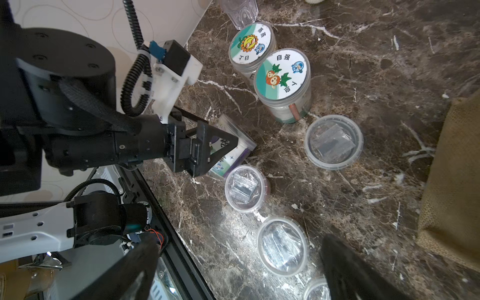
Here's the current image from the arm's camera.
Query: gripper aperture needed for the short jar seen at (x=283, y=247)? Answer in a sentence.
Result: To grasp the short jar seen at (x=283, y=247), the gripper must open about 0.067 m.
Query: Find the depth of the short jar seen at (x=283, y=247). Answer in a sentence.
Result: The camera sees the short jar seen at (x=283, y=247) at a depth of 0.223 m.
